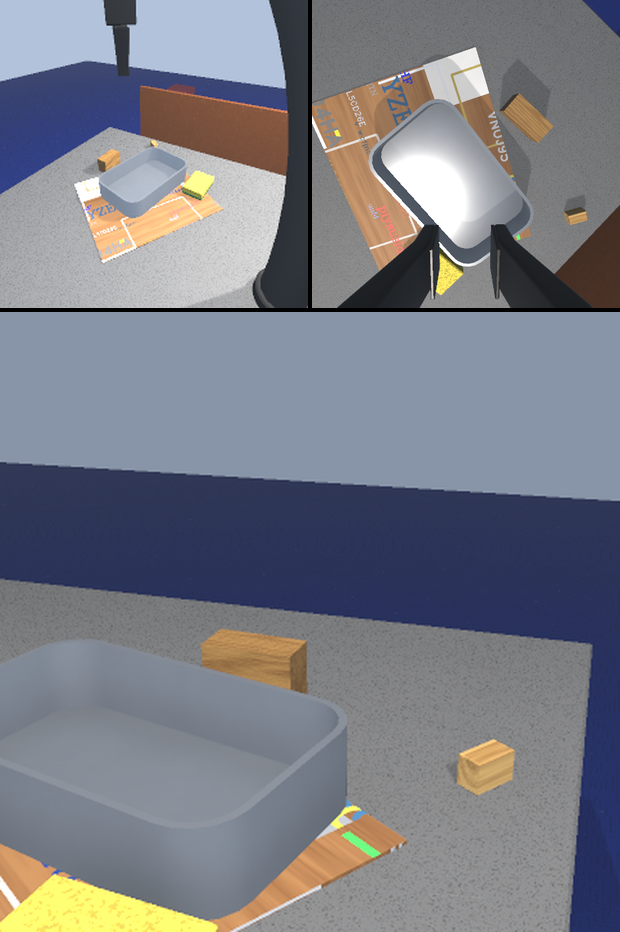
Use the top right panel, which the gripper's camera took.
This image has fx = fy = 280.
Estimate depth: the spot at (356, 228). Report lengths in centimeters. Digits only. 45.6
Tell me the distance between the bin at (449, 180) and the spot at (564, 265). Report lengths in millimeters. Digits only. 636
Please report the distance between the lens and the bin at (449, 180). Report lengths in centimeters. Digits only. 44.3
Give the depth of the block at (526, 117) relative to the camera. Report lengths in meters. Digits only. 0.394
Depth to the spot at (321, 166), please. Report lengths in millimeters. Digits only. 439
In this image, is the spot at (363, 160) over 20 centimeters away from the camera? Yes
